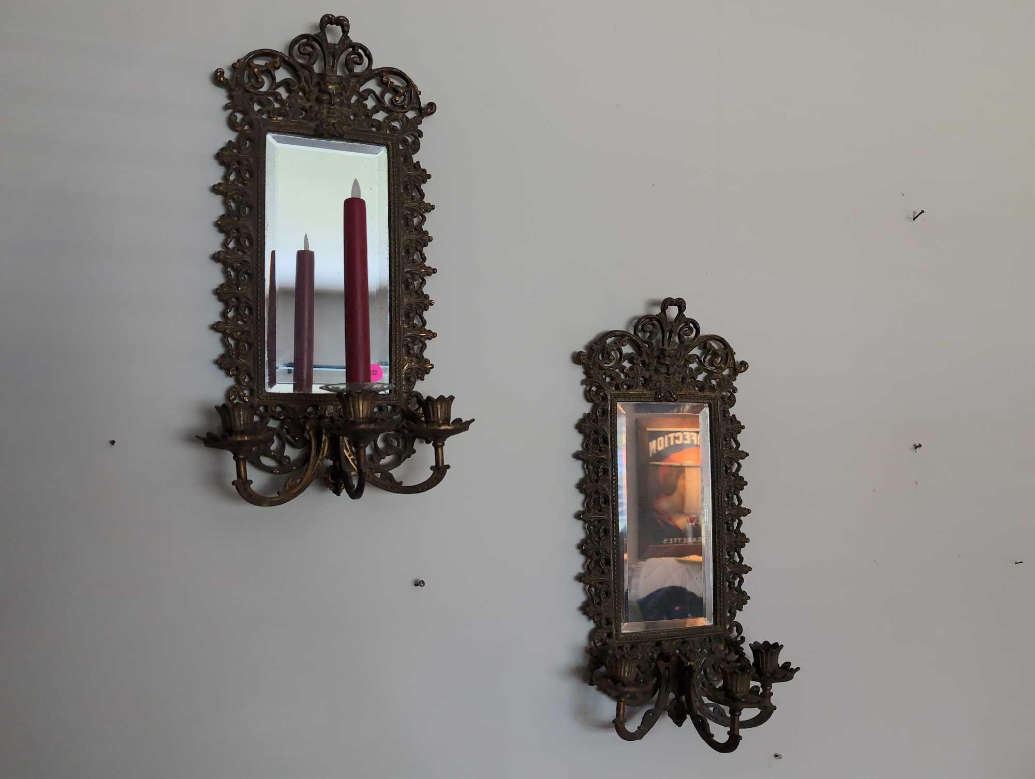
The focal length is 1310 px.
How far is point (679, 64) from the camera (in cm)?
135.1
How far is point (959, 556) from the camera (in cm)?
144.1
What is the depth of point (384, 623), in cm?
120.2
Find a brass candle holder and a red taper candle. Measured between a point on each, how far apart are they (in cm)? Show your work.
Brass candle holder: at (340, 442), depth ≈ 115.5 cm
Red taper candle: at (357, 290), depth ≈ 114.3 cm
Difference across the image ≈ 13.3 cm
Depth difference = 115.5 - 114.3 = 1.2 cm
Straight-line distance = sqrt(difference across the image^2 + depth difference^2) = sqrt(13.3^2 + 1.2^2) = 13.4 cm
